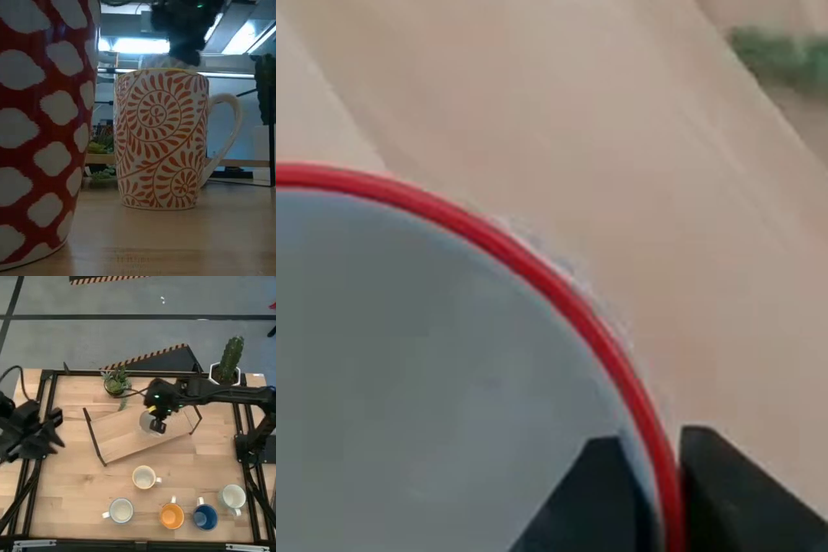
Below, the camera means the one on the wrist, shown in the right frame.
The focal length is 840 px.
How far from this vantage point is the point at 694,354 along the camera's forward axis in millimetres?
263

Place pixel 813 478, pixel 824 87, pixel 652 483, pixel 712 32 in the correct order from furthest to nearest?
pixel 824 87, pixel 712 32, pixel 813 478, pixel 652 483

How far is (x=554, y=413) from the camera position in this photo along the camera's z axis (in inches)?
4.18

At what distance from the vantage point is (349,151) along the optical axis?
27.9 cm

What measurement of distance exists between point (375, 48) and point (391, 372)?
204 mm

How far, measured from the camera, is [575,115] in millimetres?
281

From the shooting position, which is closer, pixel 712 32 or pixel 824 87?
pixel 712 32

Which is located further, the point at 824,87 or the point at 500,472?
the point at 824,87

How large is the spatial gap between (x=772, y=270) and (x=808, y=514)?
0.197m

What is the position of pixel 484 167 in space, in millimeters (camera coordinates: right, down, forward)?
(-22, -35, 278)

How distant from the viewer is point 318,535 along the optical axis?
114 millimetres

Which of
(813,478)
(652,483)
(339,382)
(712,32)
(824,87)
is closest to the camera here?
(652,483)

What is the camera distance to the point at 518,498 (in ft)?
0.362

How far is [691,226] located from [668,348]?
0.133ft

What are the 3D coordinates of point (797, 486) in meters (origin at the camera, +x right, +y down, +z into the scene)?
(0.076, 0.065, 0.253)

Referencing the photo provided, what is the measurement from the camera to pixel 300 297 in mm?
104

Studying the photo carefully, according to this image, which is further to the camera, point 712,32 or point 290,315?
point 712,32

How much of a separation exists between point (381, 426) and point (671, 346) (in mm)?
164

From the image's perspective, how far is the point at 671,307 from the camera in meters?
0.267

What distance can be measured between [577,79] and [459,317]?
0.637ft

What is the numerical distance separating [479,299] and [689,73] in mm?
201

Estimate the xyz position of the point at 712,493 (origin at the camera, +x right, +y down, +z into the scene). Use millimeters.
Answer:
(16, 22, 84)

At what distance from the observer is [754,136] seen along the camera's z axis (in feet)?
0.916
